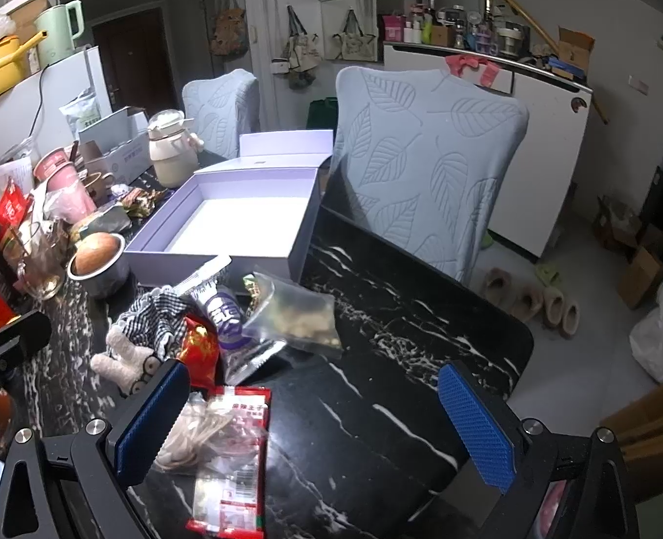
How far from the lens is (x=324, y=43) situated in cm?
187.6

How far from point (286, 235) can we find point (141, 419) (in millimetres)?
353

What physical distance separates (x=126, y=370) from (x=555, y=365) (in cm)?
141.0

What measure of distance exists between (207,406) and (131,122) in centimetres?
81.1

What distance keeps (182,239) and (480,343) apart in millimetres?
419

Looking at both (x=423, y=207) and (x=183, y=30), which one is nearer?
(x=423, y=207)

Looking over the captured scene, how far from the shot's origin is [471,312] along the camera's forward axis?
0.306 metres

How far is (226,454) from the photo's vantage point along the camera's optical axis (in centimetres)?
18.9

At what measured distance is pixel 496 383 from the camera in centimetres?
24.1

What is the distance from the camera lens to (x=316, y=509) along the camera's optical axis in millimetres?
170

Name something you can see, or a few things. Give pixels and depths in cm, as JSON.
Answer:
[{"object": "open lavender box", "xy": [223, 226], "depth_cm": 42.8}]

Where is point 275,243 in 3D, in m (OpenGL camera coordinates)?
(-0.074, 0.035, -0.396)

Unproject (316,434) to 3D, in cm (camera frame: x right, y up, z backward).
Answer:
(-1.0, -13.3, -21.7)

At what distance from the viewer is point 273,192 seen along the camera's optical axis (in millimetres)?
480

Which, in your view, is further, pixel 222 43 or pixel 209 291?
pixel 222 43

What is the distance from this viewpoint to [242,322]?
249 millimetres

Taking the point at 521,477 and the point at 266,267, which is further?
the point at 266,267

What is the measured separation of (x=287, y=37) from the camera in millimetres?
1641
